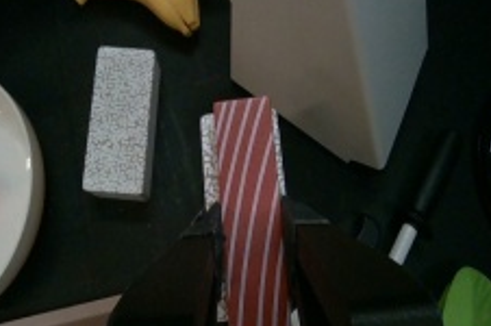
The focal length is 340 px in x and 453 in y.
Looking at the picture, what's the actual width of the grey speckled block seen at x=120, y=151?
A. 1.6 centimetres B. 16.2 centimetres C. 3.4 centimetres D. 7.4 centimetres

C

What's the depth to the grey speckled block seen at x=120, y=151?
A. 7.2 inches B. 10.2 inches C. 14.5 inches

A

